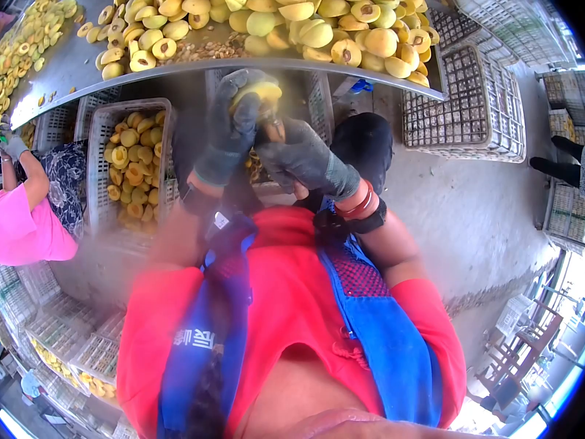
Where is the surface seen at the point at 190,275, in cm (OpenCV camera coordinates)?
(-12.7, 7.2, 25.7)

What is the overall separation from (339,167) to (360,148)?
172 millimetres

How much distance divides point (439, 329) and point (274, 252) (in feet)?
0.835

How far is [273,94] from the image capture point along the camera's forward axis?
22.7 cm

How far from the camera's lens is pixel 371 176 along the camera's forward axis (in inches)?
17.17

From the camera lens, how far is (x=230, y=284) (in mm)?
236

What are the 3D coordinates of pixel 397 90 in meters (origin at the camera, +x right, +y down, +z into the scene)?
(0.501, -0.590, 0.839)

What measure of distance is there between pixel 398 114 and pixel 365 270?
0.876 m

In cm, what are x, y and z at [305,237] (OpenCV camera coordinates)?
(2.1, 3.1, 38.0)

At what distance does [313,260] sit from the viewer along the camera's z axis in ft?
1.036

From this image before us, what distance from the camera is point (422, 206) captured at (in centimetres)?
99.4

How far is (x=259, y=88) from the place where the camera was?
217 mm

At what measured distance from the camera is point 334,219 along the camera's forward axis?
350mm

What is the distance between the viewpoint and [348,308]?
22.1 centimetres

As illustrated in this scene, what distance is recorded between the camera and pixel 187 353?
15.8 centimetres

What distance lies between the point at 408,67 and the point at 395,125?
0.544 metres
